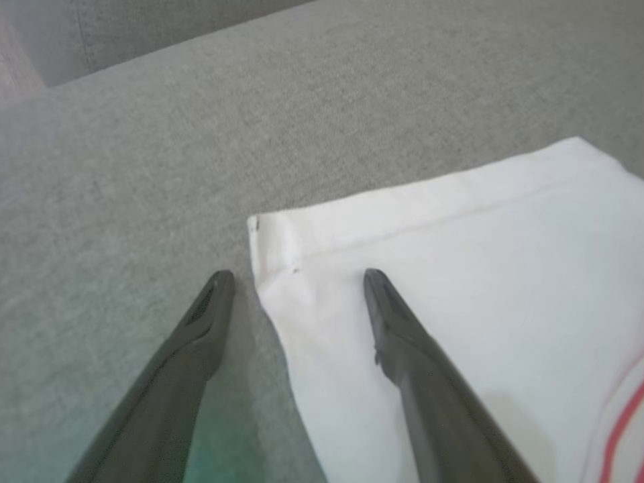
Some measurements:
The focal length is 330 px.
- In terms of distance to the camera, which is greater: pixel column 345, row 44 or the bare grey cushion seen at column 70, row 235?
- Pixel column 345, row 44
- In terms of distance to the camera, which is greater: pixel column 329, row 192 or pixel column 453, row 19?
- Pixel column 453, row 19
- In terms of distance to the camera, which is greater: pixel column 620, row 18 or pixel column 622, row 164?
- Pixel column 620, row 18
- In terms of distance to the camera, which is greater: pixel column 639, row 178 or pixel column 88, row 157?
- Pixel column 639, row 178
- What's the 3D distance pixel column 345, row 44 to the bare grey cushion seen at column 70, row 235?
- 5.3 in
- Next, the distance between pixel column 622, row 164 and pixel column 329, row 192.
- 5.0 in
